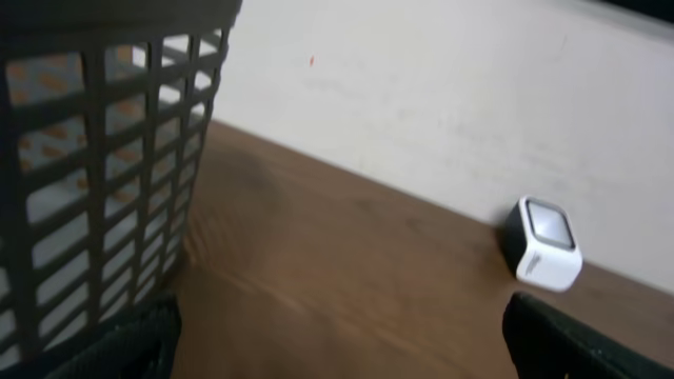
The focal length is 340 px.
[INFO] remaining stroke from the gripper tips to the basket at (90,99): 52 mm
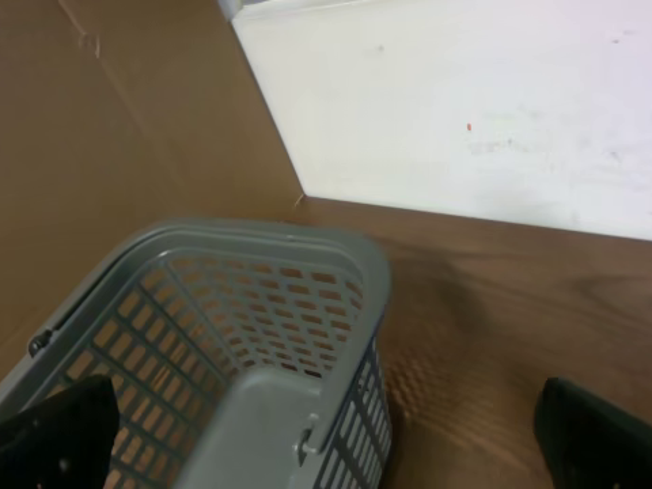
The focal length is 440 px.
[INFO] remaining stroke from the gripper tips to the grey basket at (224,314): 360 mm
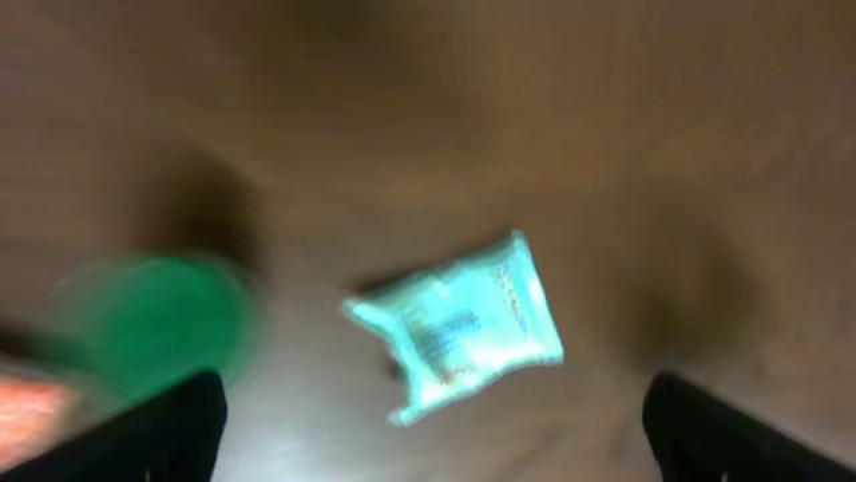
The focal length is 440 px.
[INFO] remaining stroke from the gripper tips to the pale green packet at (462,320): 170 mm
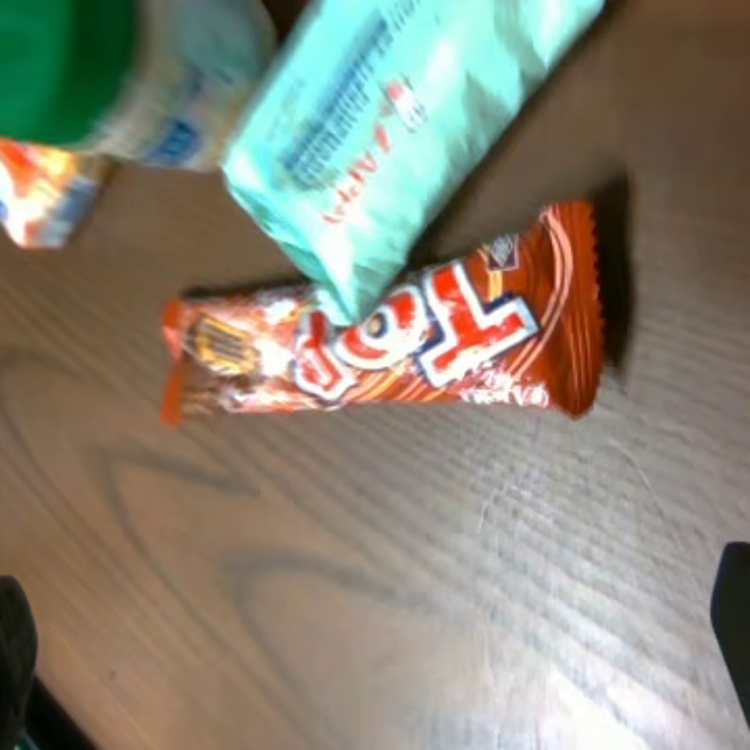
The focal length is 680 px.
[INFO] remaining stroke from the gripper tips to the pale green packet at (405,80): 113 mm
